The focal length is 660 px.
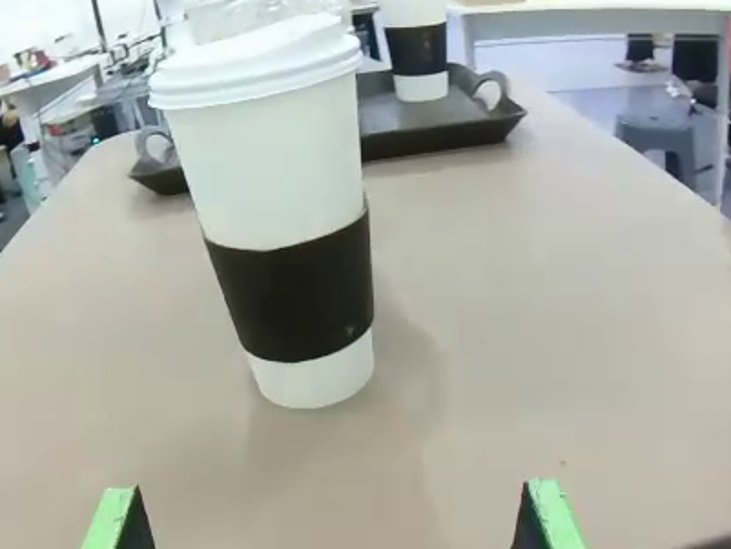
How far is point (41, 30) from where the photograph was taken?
228.1cm

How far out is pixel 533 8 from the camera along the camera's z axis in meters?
1.71

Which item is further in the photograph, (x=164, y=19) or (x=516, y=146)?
(x=164, y=19)

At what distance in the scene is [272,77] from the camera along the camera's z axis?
0.736 ft

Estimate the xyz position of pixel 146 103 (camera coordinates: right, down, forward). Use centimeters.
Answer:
(-85.2, -68.1, 244.4)

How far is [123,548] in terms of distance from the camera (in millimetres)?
109

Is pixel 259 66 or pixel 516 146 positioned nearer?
pixel 259 66

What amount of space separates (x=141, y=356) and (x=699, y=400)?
0.984 ft

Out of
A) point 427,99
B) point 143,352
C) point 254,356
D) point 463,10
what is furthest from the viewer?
point 463,10

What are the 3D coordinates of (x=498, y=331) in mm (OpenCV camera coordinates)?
(71, 30, 347)

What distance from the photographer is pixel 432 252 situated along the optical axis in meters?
0.44

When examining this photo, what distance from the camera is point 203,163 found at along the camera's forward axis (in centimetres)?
24.7

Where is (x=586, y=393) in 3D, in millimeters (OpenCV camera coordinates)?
(103, 54, 292)

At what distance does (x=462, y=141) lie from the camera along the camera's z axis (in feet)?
2.02

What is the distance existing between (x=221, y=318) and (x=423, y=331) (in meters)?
0.13

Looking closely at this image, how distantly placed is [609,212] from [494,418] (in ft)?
0.77

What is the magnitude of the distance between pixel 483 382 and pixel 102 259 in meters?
0.33

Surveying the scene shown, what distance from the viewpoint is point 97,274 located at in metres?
0.48

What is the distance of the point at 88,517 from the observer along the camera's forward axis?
25.7cm

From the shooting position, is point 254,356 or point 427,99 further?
point 427,99

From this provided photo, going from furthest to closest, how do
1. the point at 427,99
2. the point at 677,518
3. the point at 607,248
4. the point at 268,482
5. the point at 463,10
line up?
1. the point at 463,10
2. the point at 427,99
3. the point at 607,248
4. the point at 268,482
5. the point at 677,518

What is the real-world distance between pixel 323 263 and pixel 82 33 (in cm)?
255.5

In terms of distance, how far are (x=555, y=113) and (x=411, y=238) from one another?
327 mm
